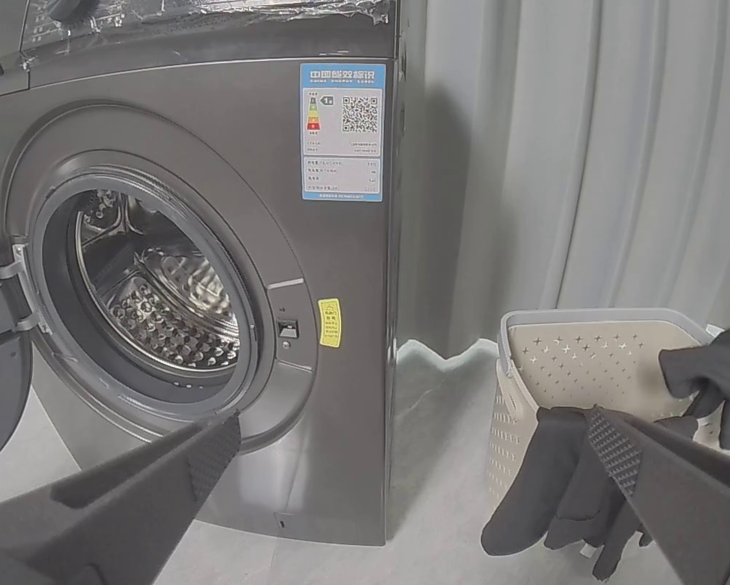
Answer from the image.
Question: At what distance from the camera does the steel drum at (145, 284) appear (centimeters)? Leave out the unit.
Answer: 70.9

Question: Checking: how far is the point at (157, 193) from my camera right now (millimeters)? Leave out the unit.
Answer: 330

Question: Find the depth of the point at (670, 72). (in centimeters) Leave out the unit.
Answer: 63.7

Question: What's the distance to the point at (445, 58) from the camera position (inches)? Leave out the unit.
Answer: 27.8

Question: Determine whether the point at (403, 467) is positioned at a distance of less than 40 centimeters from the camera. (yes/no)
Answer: No.

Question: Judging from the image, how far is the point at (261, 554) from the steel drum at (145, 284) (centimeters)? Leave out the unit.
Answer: 54.0

